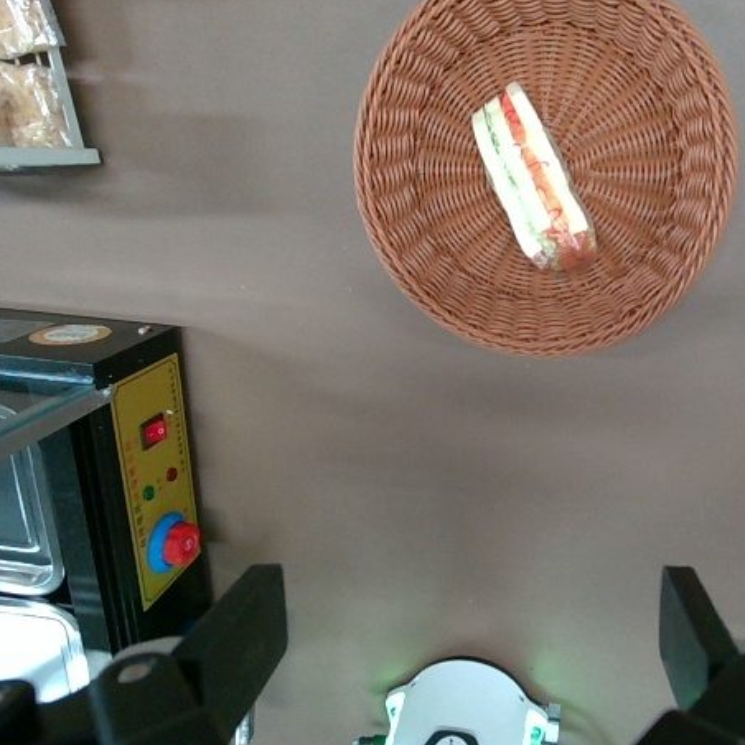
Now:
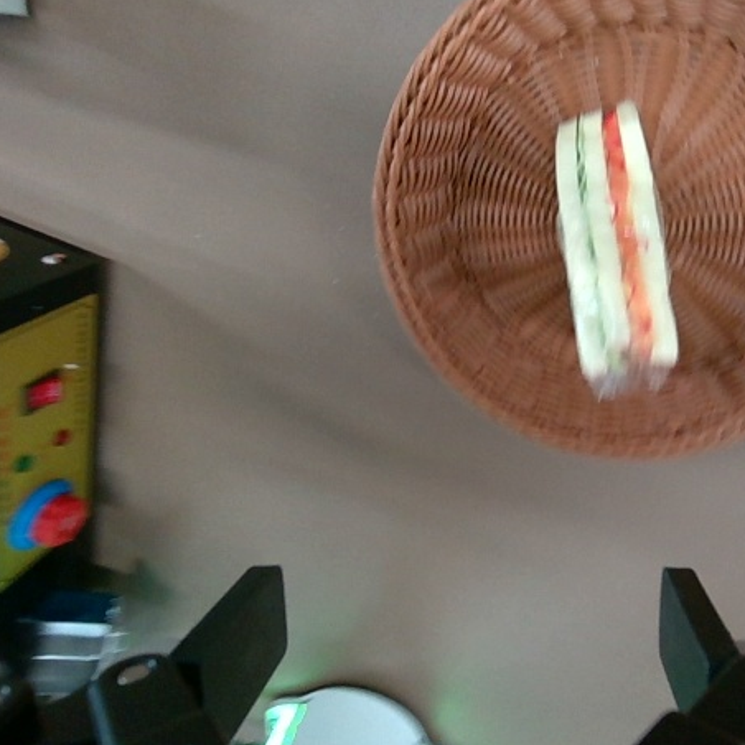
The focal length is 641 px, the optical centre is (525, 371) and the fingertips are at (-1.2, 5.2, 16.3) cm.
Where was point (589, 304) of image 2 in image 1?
[519, 214]
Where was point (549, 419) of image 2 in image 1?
[532, 333]
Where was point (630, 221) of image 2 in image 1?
[532, 152]
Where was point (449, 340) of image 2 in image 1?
[442, 299]
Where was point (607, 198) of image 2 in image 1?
[513, 144]
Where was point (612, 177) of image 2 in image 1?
[513, 130]
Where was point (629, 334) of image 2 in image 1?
[549, 221]
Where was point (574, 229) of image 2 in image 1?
[497, 171]
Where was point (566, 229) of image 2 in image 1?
[492, 174]
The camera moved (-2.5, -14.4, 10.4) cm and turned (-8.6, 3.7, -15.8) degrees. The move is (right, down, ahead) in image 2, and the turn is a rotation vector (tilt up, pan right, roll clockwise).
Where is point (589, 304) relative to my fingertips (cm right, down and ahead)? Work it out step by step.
Same point in image 1: (519, 214)
Lens distortion: small
Corrected for the turn = (519, 214) rotated by (8.6, -3.7, 15.8) degrees = (536, 107)
Shift in y = 107 - 304 = -197 px
Pixels from centre = 107 - 371 = -264 px
Depth = (focal length · move down - pixels from centre · move ahead) / shift = (641 · (-14.4) - (-264) · 10.4) / (-197) = (-9230.4 - (-2745.6)) / (-197) = -6484.8 / (-197) = 32.9 cm
Right of the camera = (x - centre x) · depth / focal length = (589 - 525) · 32.9 / 641 = 3.3 cm
Down from the camera = (y - centre y) · depth / focal length = (304 - 371) · 32.9 / 641 = -3.4 cm
From the fingertips = (right, down, depth) - fingertips = (3.3, -3.4, 32.9) - (-1.2, 5.2, 16.3) = (4.5, -8.6, 16.6) cm
Between the fingers? no
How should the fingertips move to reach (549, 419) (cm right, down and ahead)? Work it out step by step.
Same point in image 1: (532, 333)
Lens distortion: small
Corrected for the turn = (532, 333) rotated by (8.6, -3.7, 15.8) degrees = (514, 234)
Shift in y = 234 - 419 = -185 px
Pixels from centre = 234 - 371 = -137 px
Depth = (focal length · move down - pixels from centre · move ahead) / shift = (641 · (-14.4) - (-137) · 10.4) / (-185) = (-9230.4 - (-1424.8)) / (-185) = -7805.6 / (-185) = 42.2 cm
Right of the camera = (x - centre x) · depth / focal length = (549 - 525) · 42.2 / 641 = 1.6 cm
Down from the camera = (y - centre y) · depth / focal length = (419 - 371) · 42.2 / 641 = 3.2 cm
From the fingertips = (right, down, depth) - fingertips = (1.6, 3.2, 42.2) - (-1.2, 5.2, 16.3) = (2.8, -2.0, 25.9) cm
Between the fingers? no
